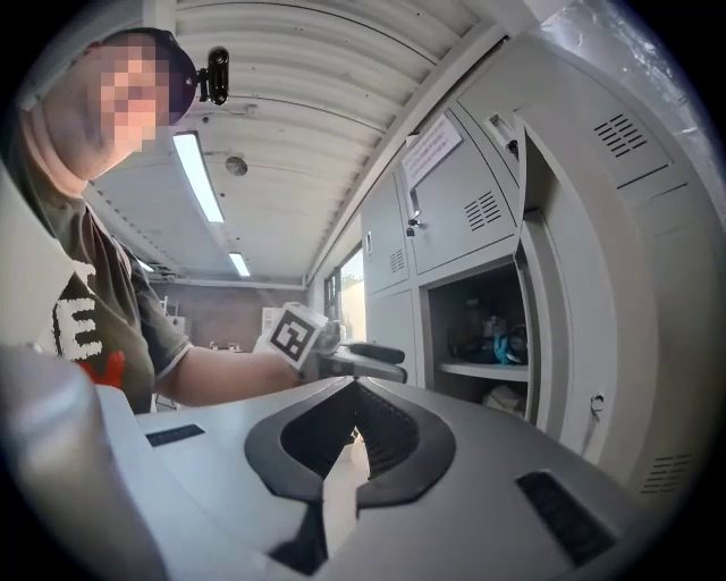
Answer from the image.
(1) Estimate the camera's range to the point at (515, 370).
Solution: 25.1 cm
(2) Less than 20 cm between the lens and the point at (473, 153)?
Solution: No
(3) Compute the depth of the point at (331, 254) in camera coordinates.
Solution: 304.2 cm
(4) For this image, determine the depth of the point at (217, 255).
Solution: 292.4 cm
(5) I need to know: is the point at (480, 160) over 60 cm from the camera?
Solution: No
